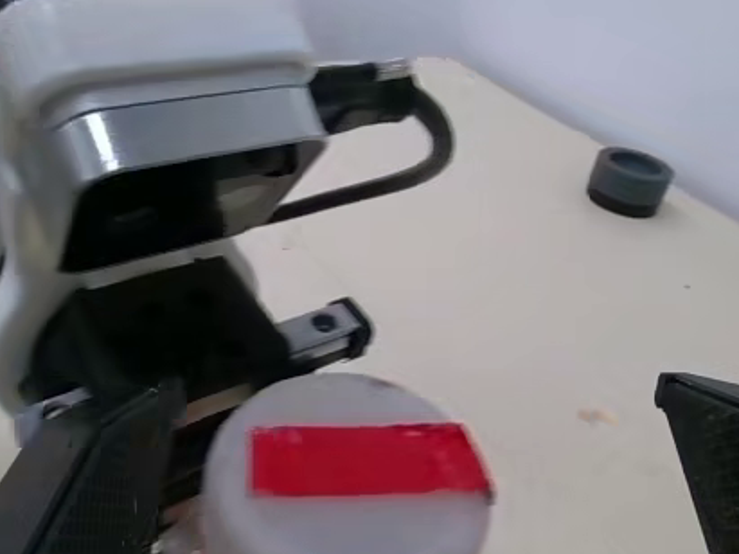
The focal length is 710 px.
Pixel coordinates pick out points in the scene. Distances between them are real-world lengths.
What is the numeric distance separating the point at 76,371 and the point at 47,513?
8.4 cm

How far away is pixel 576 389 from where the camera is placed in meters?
0.393

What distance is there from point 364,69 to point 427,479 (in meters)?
0.078

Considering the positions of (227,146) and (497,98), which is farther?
(497,98)

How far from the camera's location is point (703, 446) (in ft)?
0.301

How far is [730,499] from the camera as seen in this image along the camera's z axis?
8.5 cm

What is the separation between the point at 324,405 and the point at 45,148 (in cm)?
5.5

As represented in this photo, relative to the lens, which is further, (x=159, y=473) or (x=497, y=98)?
(x=497, y=98)

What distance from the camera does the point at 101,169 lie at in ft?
0.318

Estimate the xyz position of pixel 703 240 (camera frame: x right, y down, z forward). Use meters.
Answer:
(0.272, -0.029, 0.587)

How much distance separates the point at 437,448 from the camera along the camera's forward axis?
9.8 centimetres

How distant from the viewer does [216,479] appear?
0.096 meters

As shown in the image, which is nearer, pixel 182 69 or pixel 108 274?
pixel 182 69

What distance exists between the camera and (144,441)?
0.085m

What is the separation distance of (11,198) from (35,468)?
0.231ft

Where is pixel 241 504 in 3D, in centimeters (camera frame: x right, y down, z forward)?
(-1.7, 3.0, 9.1)

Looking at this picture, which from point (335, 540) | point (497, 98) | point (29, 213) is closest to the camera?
point (335, 540)

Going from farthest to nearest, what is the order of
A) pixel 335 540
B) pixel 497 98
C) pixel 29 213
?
1. pixel 497 98
2. pixel 29 213
3. pixel 335 540

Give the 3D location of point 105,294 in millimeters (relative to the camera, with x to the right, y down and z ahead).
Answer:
(-54, 4, 144)

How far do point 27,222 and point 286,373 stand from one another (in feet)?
0.191

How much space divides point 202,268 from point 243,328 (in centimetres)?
1.6

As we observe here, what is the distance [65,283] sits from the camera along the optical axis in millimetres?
139

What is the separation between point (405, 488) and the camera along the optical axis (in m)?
0.094
